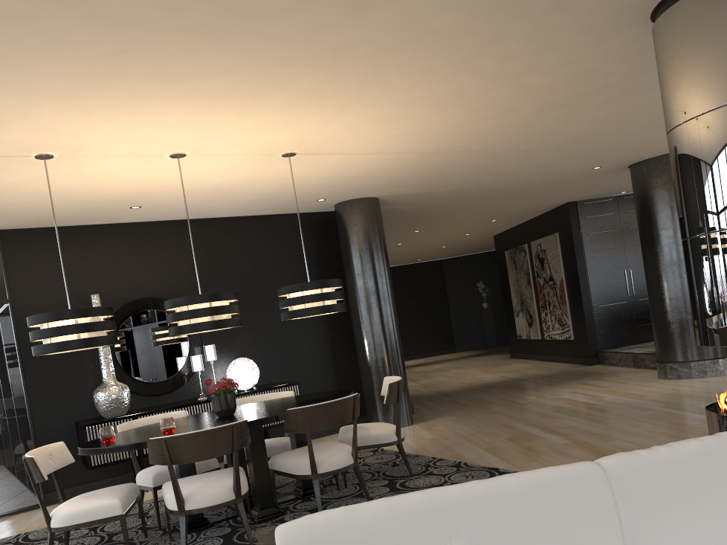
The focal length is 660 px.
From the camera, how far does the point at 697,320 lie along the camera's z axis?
357 centimetres

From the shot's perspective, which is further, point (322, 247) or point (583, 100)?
point (322, 247)

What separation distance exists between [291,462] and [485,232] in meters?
9.90

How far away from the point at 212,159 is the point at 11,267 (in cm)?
270

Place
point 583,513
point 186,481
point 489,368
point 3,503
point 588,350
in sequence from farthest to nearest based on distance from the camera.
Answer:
point 489,368
point 588,350
point 3,503
point 186,481
point 583,513

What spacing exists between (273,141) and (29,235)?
313 centimetres

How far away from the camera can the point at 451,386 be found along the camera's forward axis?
1093cm

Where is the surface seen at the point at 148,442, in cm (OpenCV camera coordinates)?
(-133, 104, 396)

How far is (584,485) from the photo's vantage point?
181 centimetres

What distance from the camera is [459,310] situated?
62.1 feet

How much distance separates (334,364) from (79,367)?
2897 mm

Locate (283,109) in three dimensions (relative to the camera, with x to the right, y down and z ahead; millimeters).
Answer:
(-514, -1040, 4356)

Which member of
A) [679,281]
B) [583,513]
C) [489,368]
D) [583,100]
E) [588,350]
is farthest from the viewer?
[489,368]

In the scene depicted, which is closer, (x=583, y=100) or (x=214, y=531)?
(x=214, y=531)

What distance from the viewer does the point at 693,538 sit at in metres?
1.80

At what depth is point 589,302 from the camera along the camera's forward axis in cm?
1086

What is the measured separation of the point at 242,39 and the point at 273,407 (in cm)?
268

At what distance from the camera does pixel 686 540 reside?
180cm

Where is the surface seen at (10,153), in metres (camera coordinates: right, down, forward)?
(-2.28, -0.76, 4.36)

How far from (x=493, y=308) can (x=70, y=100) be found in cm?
1614

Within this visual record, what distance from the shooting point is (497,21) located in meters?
3.54

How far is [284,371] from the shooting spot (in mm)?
7696

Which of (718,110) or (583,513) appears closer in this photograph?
(583,513)
